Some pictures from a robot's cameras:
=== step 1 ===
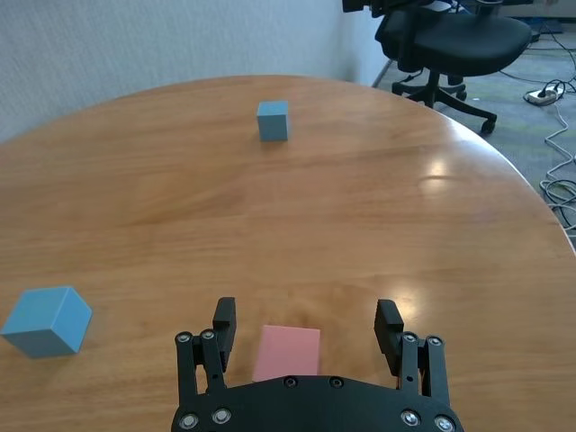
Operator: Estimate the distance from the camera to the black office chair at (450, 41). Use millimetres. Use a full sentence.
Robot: The range from the camera to the black office chair at (450, 41) is 1390 mm.
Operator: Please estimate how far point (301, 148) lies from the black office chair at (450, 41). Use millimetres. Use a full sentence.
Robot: The estimated distance from the black office chair at (450, 41) to point (301, 148) is 1370 mm.
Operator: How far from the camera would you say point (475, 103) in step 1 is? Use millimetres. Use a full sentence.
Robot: The camera is separated from point (475, 103) in step 1 by 1907 mm.
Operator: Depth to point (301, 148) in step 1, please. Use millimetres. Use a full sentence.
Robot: Along the camera's viewing axis, point (301, 148) in step 1 is 362 mm out.
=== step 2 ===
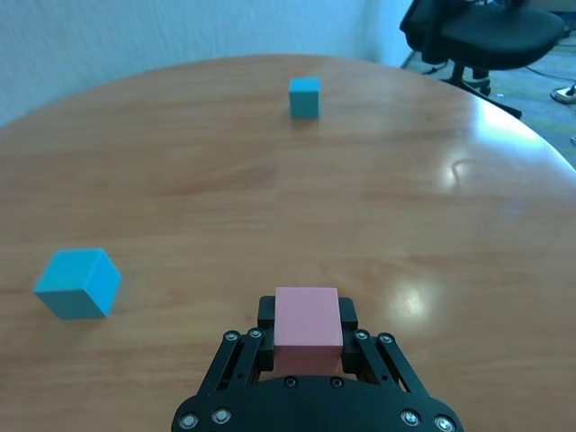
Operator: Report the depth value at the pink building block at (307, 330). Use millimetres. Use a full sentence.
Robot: Looking through the camera, the pink building block at (307, 330) is about 147 mm away.
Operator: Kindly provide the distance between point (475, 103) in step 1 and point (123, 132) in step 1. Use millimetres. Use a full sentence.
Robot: The vector from point (475, 103) in step 1 to point (123, 132) in step 1 has a length of 2003 mm.
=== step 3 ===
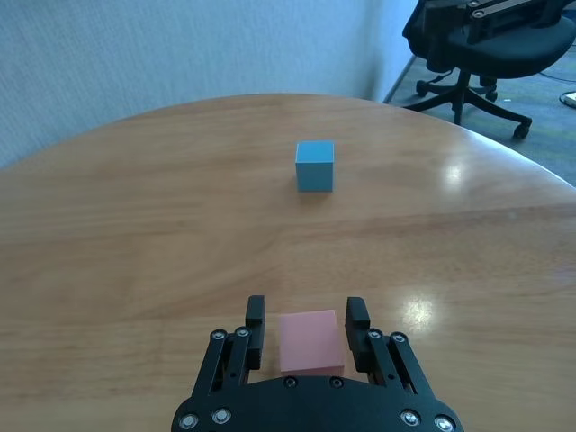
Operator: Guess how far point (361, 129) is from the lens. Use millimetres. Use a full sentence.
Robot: Judging by eye, point (361, 129) is 361 mm from the camera.
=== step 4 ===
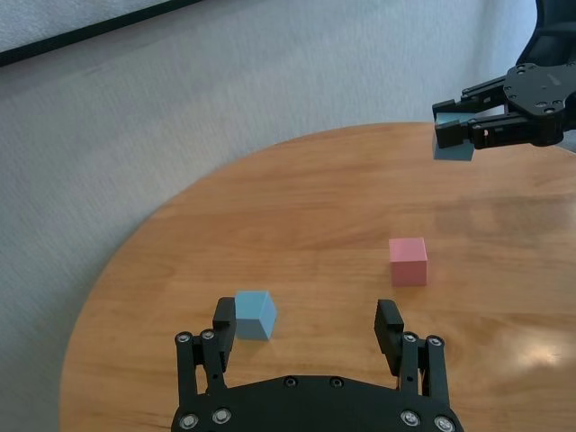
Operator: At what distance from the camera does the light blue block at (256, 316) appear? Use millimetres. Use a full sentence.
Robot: Seen from the camera, the light blue block at (256, 316) lies at a depth of 290 mm.
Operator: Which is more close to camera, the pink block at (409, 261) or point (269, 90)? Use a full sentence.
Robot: Out of the pink block at (409, 261) and point (269, 90), closest to the camera is the pink block at (409, 261).
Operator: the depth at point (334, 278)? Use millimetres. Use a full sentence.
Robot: From the viewpoint of this photo, point (334, 278) is 344 mm away.
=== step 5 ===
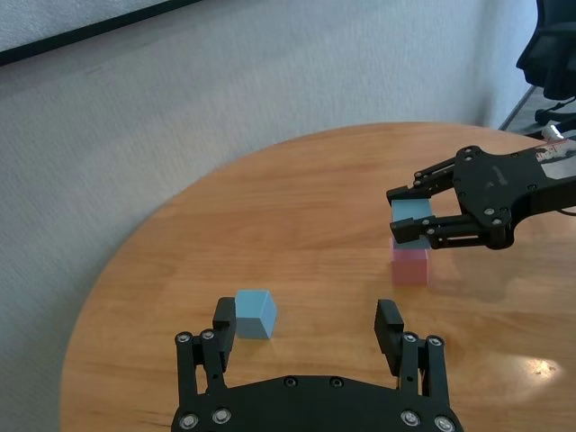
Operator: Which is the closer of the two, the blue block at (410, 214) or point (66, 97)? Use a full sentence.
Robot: Measured from the camera, the closer of the blue block at (410, 214) and point (66, 97) is the blue block at (410, 214).
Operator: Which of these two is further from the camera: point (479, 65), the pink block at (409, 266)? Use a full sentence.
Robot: Of the two, point (479, 65) and the pink block at (409, 266), the farther is point (479, 65).
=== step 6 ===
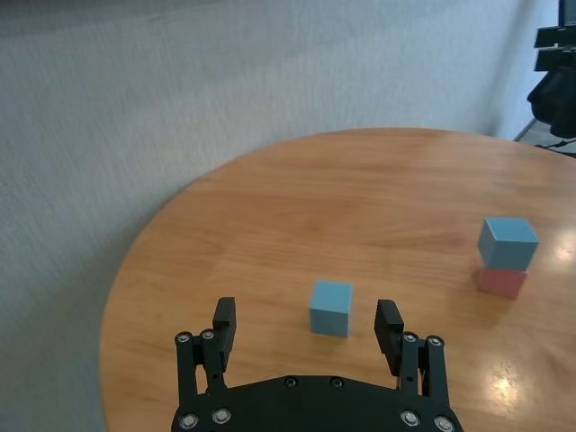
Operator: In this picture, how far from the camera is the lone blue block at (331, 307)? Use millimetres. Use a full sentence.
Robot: From the viewpoint of this photo, the lone blue block at (331, 307) is 263 mm away.
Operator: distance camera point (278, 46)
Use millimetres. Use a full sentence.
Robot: Relative to the camera, point (278, 46) sits at a depth of 530 mm.
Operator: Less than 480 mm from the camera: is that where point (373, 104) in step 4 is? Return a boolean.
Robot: False
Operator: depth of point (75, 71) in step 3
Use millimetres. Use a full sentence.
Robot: The camera is separated from point (75, 71) in step 3 by 414 mm.
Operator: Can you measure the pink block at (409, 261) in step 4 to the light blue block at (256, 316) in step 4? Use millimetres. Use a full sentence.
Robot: Between the pink block at (409, 261) in step 4 and the light blue block at (256, 316) in step 4, the distance is 136 mm.
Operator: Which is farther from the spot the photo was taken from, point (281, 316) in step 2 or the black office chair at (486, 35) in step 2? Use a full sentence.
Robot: Looking at point (281, 316) in step 2 and the black office chair at (486, 35) in step 2, the one further back is the black office chair at (486, 35) in step 2.
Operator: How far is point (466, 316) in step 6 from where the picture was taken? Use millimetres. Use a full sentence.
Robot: The range from the camera to point (466, 316) in step 6 is 283 mm.
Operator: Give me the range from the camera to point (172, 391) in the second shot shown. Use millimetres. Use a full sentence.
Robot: Measured from the camera, point (172, 391) in the second shot shown is 179 mm away.
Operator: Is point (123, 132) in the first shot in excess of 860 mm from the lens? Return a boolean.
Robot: False
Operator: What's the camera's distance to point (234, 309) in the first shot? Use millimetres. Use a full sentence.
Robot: Point (234, 309) in the first shot sits 176 mm from the camera.
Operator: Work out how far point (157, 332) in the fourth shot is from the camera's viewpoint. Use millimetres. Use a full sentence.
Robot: The distance from the camera to point (157, 332) in the fourth shot comes out to 343 mm.
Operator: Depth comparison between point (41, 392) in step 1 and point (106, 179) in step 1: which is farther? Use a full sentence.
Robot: For point (41, 392) in step 1 versus point (106, 179) in step 1, the deeper object is point (106, 179) in step 1.
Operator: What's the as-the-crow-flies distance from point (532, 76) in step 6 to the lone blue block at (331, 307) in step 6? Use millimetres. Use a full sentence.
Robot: As the crow flies, point (532, 76) in step 6 to the lone blue block at (331, 307) in step 6 is 2168 mm.
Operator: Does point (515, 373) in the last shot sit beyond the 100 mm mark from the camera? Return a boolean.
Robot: True
